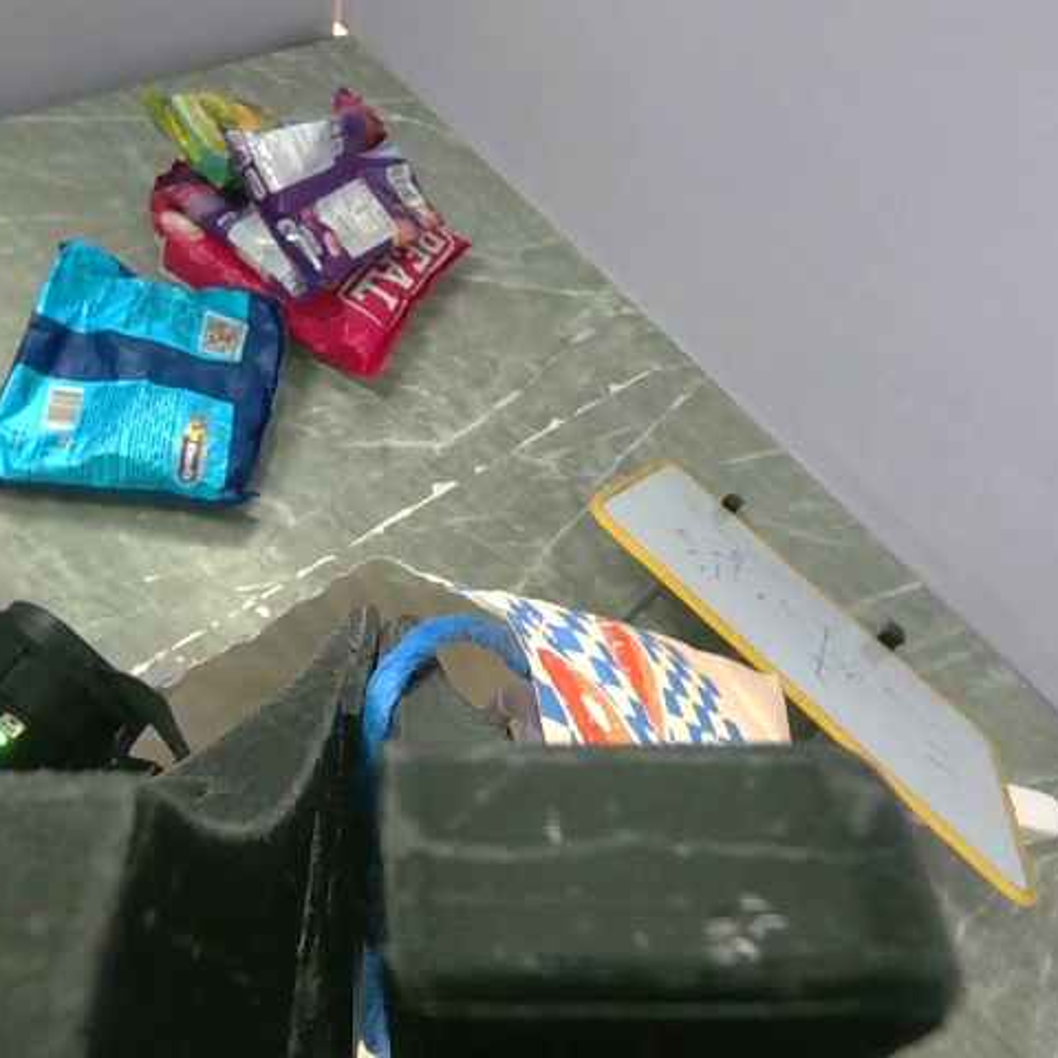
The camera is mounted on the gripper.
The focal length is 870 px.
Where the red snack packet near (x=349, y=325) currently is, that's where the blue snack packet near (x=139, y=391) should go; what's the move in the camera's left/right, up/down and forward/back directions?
right by 12.9 cm, up by 6.2 cm and forward by 8.3 cm

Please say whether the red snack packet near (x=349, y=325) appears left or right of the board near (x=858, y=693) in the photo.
left

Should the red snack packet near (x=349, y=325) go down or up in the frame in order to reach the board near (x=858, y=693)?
down

